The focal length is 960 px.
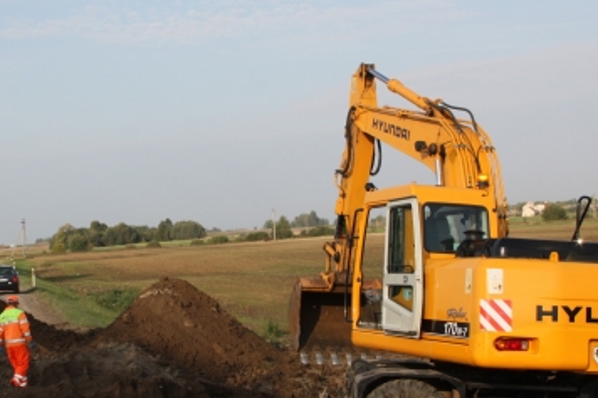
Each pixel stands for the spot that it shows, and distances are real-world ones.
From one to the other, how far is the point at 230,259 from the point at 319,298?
6226cm

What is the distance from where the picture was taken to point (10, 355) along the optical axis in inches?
553

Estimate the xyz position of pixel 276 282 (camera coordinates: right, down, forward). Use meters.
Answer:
(-1.17, 4.32, 49.12)

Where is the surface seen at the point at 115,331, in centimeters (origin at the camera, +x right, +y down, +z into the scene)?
(-382, 276, 1958)

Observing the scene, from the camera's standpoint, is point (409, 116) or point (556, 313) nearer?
point (556, 313)

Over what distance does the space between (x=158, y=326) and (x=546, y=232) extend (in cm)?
3371

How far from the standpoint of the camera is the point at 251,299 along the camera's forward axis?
38.3 m

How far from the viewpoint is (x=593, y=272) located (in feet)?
28.4

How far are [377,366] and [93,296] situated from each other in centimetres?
3258

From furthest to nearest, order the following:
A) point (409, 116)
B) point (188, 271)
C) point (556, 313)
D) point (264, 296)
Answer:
1. point (188, 271)
2. point (264, 296)
3. point (409, 116)
4. point (556, 313)

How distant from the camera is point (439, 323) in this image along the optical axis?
30.1ft

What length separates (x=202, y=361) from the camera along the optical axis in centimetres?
1834

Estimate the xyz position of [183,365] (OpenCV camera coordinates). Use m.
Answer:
(-2.20, 3.18, 18.11)

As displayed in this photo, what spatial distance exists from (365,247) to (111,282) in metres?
45.2

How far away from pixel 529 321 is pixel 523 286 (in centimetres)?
31

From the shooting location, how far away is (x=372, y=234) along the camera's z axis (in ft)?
35.5

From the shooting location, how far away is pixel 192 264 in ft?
236

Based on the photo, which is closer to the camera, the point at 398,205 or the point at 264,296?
the point at 398,205

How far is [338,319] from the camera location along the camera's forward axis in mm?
14224

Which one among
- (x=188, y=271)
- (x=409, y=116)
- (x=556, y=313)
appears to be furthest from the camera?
(x=188, y=271)

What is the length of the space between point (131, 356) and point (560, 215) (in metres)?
41.0

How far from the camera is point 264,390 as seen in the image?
51.6 feet

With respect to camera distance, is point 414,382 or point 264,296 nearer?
point 414,382
